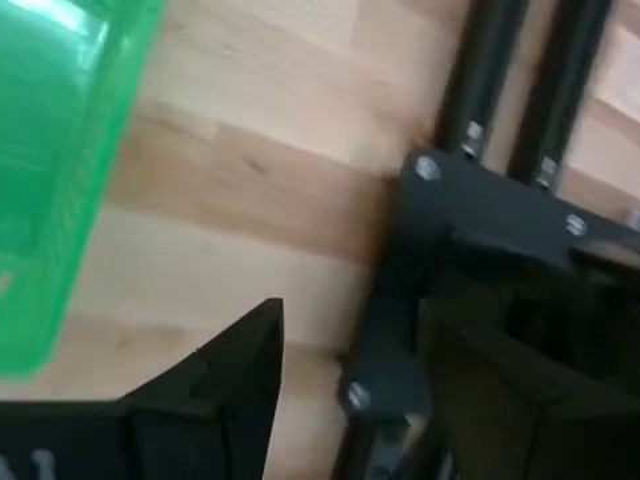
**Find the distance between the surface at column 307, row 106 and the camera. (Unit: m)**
0.189 m

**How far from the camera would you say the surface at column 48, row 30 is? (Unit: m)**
0.145 m

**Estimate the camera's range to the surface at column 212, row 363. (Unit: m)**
0.072 m

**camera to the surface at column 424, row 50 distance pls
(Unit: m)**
0.209 m

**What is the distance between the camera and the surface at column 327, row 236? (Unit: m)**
0.204 m

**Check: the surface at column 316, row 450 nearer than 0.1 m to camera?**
no

